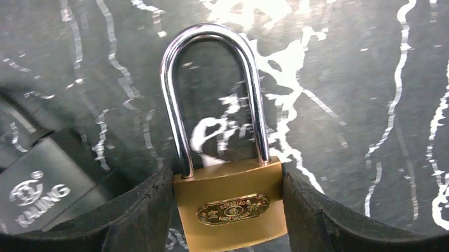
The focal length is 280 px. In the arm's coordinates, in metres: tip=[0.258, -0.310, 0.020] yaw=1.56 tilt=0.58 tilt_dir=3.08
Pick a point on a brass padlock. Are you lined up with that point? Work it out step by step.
Brass padlock: pixel (228, 192)
Going straight down, the gripper lands at: (227, 176)
Offset right in the picture: about 0.001 m
Offset up in the picture: about -0.004 m
Picture right, in the arm's axes = (cos(yaw), sin(yaw)) = (cos(1.56), sin(1.56)) = (0.011, 1.000)
Picture up, in the arm's axes = (-sin(yaw), cos(yaw)) = (-1.000, 0.011)
Move = offset right * picture right + offset up * picture up = 0.001 * (0.011, 1.000) + (-0.004) * (-1.000, 0.011) = (0.004, 0.001) m
Goal = tip + move = (0.258, -0.310) + (0.004, 0.001) = (0.262, -0.309) m
Length of the move = sqrt(0.004^2 + 0.001^2) = 0.004 m
Lined up (within 0.02 m)? 0.004 < 0.02, so yes
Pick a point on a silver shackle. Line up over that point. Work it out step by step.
Silver shackle: pixel (204, 32)
Going straight down, the gripper lands at: (227, 176)
Offset right in the picture: about -0.011 m
Offset up in the picture: about 0.073 m
Picture right, in the arm's axes = (cos(yaw), sin(yaw)) = (cos(1.56), sin(1.56)) = (0.011, 1.000)
Picture up, in the arm's axes = (-sin(yaw), cos(yaw)) = (-1.000, 0.011)
Move = offset right * picture right + offset up * picture up = -0.011 * (0.011, 1.000) + 0.073 * (-1.000, 0.011) = (-0.073, -0.010) m
Goal = tip + move = (0.258, -0.310) + (-0.073, -0.010) = (0.185, -0.320) m
Length of the move = sqrt((-0.073)^2 + (-0.010)^2) = 0.074 m
Lined up to begin with (within 0.02 m)? 0.074 >= 0.02, so no
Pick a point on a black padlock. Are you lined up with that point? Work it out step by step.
Black padlock: pixel (54, 185)
Going straight down, the gripper lands at: (227, 176)
Offset right in the picture: about -0.080 m
Offset up in the picture: about 0.005 m, ignoring height (the point only appears below the landing spot because of the viewpoint)
Picture right, in the arm's axes = (cos(yaw), sin(yaw)) = (cos(1.56), sin(1.56)) = (0.011, 1.000)
Picture up, in the arm's axes = (-sin(yaw), cos(yaw)) = (-1.000, 0.011)
Move = offset right * picture right + offset up * picture up = -0.080 * (0.011, 1.000) + 0.005 * (-1.000, 0.011) = (-0.006, -0.080) m
Goal = tip + move = (0.258, -0.310) + (-0.006, -0.080) = (0.252, -0.390) m
Length of the move = sqrt((-0.006)^2 + (-0.080)^2) = 0.080 m
Lined up (within 0.02 m)? 0.080 >= 0.02, so no
